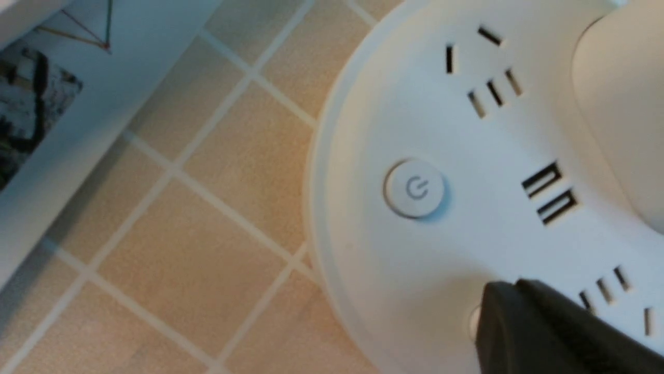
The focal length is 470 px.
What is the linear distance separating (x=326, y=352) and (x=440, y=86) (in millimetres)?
87

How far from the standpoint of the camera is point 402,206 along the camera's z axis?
0.120m

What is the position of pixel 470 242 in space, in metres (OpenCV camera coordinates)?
(0.036, 0.013, 0.124)

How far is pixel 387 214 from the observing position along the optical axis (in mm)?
122

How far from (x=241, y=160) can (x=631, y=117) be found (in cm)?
10.6

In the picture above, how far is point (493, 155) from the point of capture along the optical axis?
0.412 ft

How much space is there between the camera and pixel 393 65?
0.125 meters

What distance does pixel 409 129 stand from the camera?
4.85 inches

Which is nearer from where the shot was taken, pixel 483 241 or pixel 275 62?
pixel 483 241

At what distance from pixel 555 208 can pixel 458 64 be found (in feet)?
0.154

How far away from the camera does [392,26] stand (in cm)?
12.8

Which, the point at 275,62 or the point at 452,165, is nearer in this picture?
the point at 452,165

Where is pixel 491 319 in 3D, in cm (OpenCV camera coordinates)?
(3.7, 3.0, 11.0)

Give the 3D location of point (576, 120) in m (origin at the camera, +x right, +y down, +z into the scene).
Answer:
(0.066, -0.019, 0.128)

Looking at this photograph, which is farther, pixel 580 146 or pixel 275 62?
pixel 275 62

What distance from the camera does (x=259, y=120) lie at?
0.148 m

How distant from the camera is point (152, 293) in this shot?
0.141 m

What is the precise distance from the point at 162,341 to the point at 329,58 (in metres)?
0.101

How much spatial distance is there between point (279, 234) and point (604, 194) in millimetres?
94

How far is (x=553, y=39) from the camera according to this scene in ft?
0.423
